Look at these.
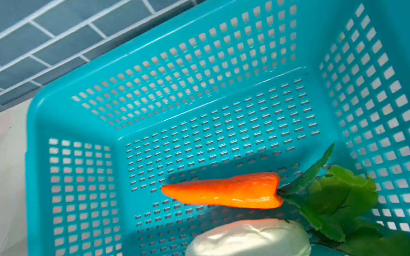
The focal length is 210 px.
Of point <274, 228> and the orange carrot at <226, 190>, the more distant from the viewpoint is the orange carrot at <226, 190>.
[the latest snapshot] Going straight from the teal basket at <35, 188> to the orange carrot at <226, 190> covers 7.8 inches.
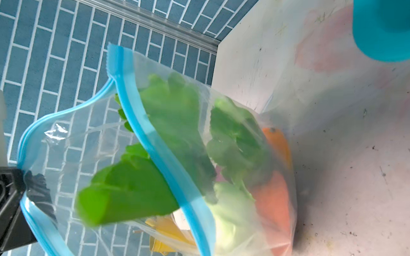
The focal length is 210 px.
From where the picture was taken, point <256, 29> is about 19.6 inches away.
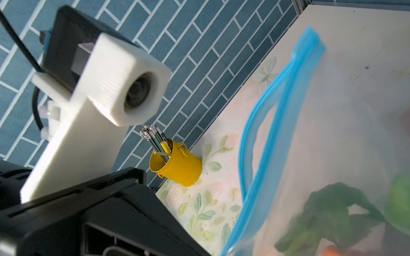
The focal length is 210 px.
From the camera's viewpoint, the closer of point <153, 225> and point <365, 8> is point <153, 225>.
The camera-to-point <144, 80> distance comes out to 4.2 inches.
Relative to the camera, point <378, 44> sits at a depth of 17.9 inches.
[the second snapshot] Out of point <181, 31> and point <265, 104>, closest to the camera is point <265, 104>.
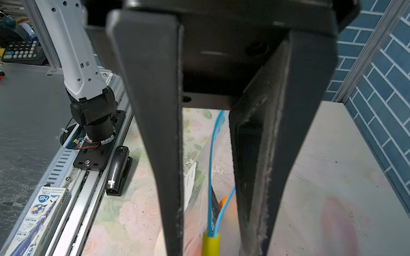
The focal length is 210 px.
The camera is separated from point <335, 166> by 22.5 inches.
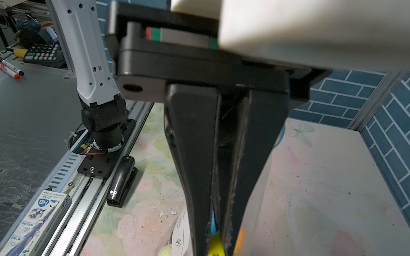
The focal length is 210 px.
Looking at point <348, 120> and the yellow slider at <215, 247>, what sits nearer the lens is the yellow slider at <215, 247>.
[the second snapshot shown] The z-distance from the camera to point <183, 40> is 29.4 inches.
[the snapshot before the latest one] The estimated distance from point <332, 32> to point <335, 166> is 23.9 inches.
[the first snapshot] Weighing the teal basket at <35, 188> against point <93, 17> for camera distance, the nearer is the teal basket at <35, 188>.
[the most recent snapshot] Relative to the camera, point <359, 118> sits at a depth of 29.8 inches.
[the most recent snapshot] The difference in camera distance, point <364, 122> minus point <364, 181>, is 6.9 inches.
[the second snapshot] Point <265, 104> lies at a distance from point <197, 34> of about 17.5 inches.
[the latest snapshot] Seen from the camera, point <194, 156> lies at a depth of 3.6 inches.
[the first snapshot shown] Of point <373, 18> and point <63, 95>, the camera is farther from point <63, 95>.
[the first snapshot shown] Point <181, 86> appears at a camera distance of 10.6 inches.
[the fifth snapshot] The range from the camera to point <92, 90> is 16.3 inches.
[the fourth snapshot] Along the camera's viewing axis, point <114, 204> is 17.5 inches out.
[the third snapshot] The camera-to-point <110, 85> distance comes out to 3.6 inches.
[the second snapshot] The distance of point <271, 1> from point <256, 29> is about 2.1 inches.
